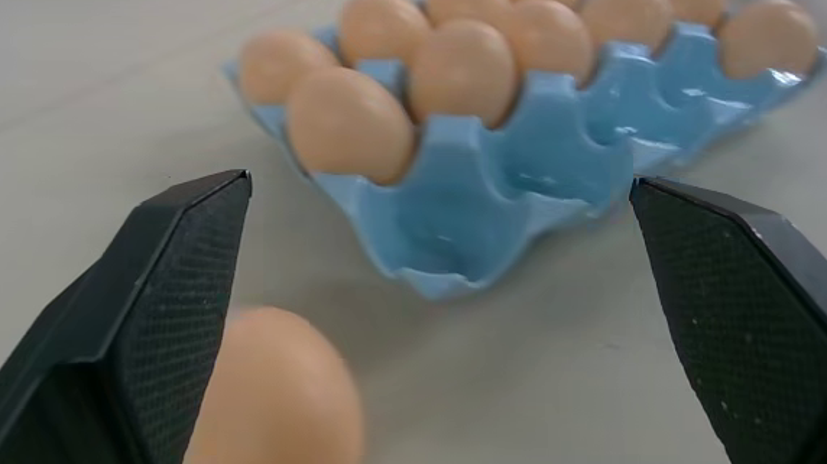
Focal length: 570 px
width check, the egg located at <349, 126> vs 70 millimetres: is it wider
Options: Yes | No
No
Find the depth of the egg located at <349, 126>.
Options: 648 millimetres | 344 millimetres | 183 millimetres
183 millimetres
